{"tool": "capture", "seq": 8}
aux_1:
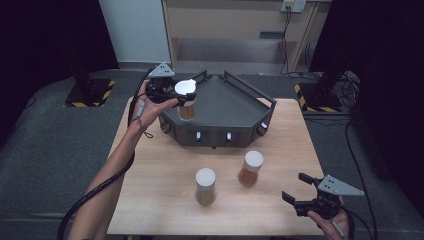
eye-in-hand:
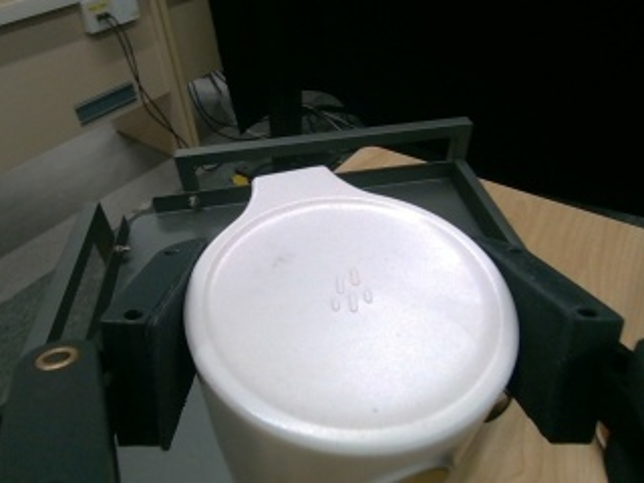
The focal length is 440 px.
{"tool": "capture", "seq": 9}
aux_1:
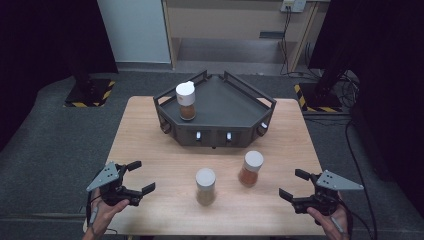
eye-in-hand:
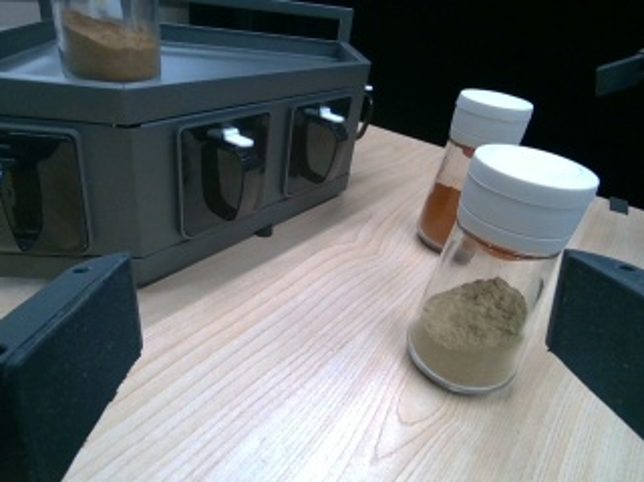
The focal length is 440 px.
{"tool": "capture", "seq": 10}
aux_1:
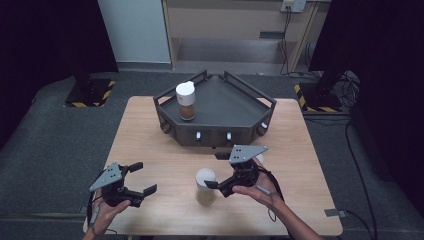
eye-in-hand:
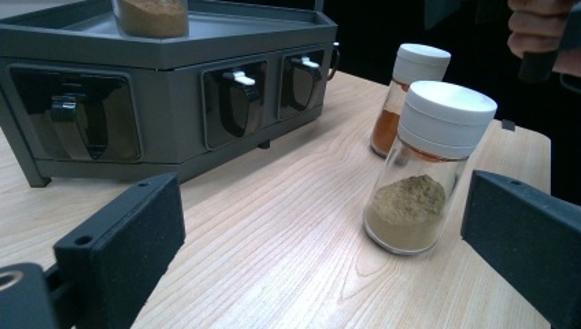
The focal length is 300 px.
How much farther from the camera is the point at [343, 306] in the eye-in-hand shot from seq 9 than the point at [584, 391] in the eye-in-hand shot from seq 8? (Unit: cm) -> 25.9 cm.
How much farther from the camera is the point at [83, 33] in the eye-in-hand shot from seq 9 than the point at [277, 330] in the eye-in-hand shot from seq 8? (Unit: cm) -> 17.6 cm.
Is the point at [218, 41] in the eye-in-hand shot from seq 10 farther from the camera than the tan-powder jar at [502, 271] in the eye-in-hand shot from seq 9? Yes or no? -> Yes.
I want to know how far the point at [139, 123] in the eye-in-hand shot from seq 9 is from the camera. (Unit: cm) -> 26.6 cm.
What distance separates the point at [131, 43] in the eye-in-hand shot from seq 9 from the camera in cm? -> 26.4 cm.
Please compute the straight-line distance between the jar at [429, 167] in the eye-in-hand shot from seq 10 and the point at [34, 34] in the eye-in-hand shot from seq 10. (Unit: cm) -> 32.5 cm.
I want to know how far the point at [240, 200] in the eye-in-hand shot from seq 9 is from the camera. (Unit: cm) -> 33.1 cm.
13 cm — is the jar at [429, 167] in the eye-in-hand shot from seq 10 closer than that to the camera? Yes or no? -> No.
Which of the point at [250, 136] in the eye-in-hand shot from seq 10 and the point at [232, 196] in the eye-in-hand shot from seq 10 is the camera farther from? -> The point at [250, 136] in the eye-in-hand shot from seq 10.
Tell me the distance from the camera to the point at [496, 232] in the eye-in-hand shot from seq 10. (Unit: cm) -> 8.5 cm.
